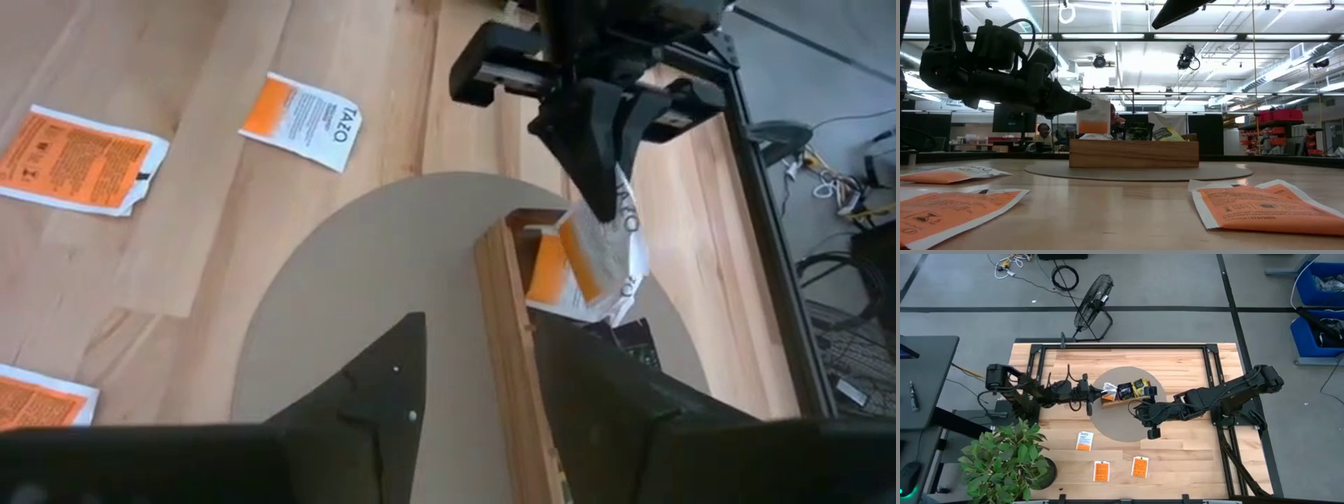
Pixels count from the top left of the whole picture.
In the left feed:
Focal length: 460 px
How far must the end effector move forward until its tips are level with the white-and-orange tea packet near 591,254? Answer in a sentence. The approach depth from the fingertips to the white-and-orange tea packet near 591,254 is about 17.2 cm.
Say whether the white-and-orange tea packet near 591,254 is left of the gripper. no
